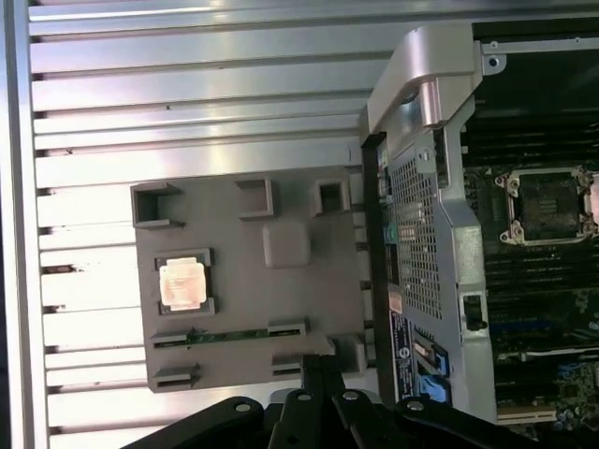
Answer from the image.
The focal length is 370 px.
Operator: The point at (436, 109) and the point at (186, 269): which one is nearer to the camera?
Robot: The point at (436, 109), it seems.
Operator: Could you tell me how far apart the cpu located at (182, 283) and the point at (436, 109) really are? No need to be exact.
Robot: The distance is about 26 centimetres.
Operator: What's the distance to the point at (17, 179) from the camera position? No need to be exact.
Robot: Roughly 37 centimetres.
